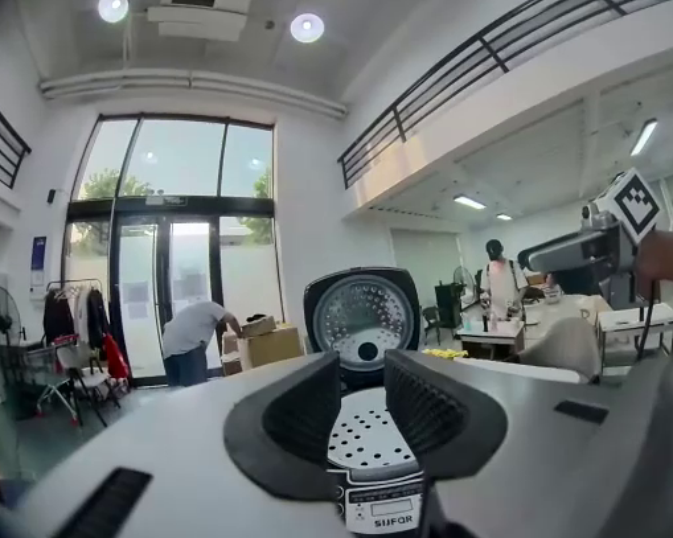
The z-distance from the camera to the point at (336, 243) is 364 cm.
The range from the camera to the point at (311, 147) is 361 cm.
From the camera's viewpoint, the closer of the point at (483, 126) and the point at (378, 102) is the point at (483, 126).
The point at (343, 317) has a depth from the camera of 47 cm.
